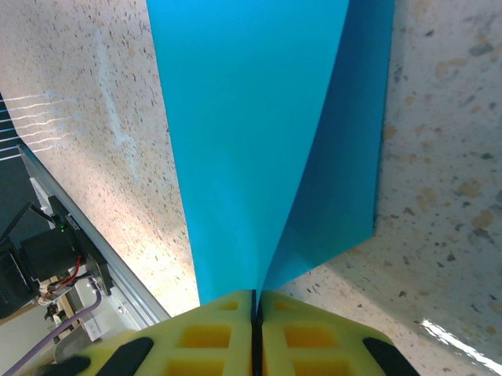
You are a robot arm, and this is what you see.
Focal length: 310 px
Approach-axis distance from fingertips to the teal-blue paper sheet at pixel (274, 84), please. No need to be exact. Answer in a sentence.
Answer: The teal-blue paper sheet at pixel (274, 84) lies ahead of the gripper tips, along the gripper axis, by 0.02 metres.
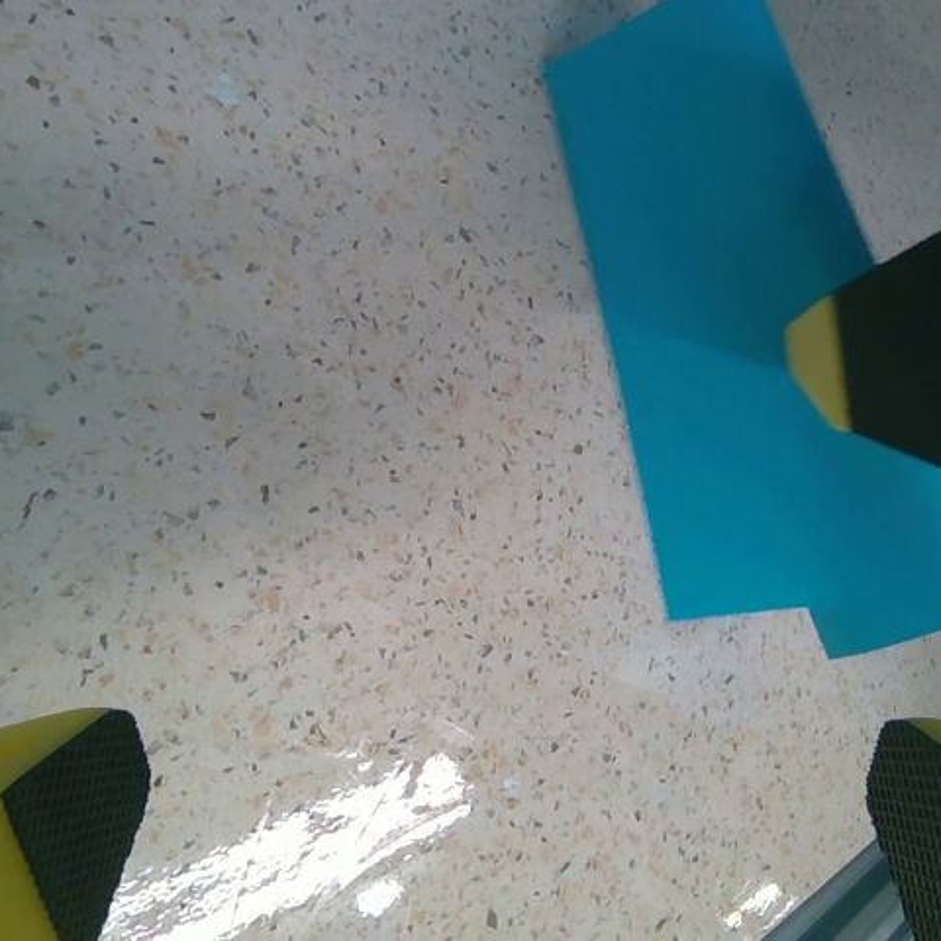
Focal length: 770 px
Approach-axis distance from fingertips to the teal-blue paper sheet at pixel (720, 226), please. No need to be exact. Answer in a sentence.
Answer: The teal-blue paper sheet at pixel (720, 226) lies ahead of the gripper tips, along the gripper axis, by 0.17 metres.
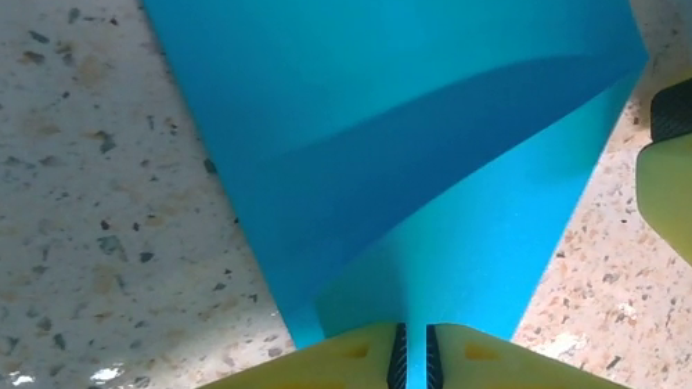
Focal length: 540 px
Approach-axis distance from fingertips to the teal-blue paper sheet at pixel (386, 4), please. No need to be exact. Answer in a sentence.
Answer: The teal-blue paper sheet at pixel (386, 4) lies ahead of the gripper tips, along the gripper axis, by 0.04 metres.
